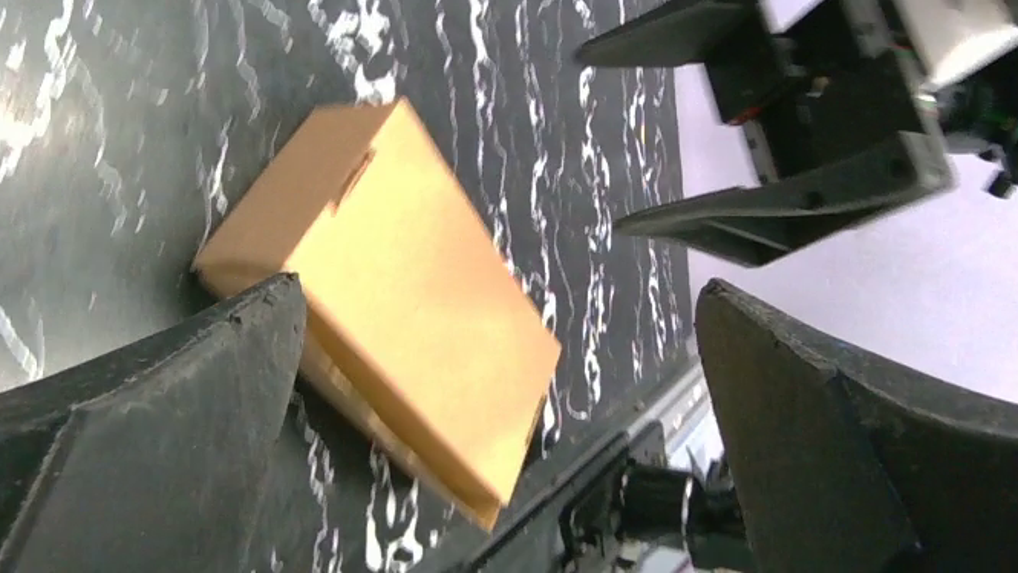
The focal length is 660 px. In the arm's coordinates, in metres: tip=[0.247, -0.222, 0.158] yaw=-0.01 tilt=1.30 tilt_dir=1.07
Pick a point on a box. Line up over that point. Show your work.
Box: at (432, 350)
Going straight down, the gripper lands at: (133, 293)
Error right in the image: about 0.099 m
Error up in the image: about -0.022 m
Image right, in the arm's axes = (cos(yaw), sin(yaw)) = (cos(-0.01), sin(-0.01)) = (1.000, -0.010)
Image up, in the arm's axes = (-sin(yaw), cos(yaw)) = (0.010, 1.000)
Move = error right * image right + error up * image up = 0.099 * (1.000, -0.010) + (-0.022) * (0.010, 1.000) = (0.099, -0.023) m
New position = tip + move = (0.247, -0.222) + (0.099, -0.023) = (0.346, -0.245) m
Length of the move = sqrt(0.099^2 + (-0.023)^2) = 0.102 m
Lined up to begin with (within 0.02 m)? 0.102 >= 0.02, so no
